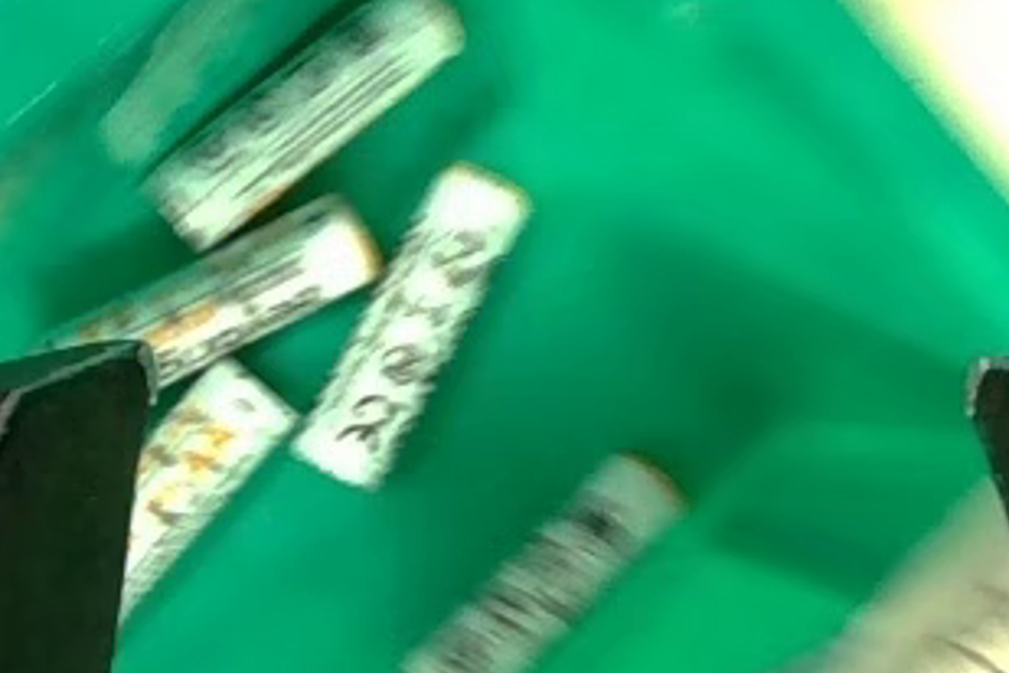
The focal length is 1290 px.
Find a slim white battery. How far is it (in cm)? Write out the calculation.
Position in the image: (530, 606)
Edges: (513, 559), (573, 619)
Span in pixels = sqrt((573 - 513)^2 + (619 - 559)^2) = 85 px
Real span ≈ 1.3 cm
Depth = focal length * real span / span in pixels = 1290 * 1.3 / 85 = 19.7 cm
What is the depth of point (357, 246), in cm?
18.0
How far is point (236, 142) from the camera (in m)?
0.17
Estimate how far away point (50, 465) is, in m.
0.08
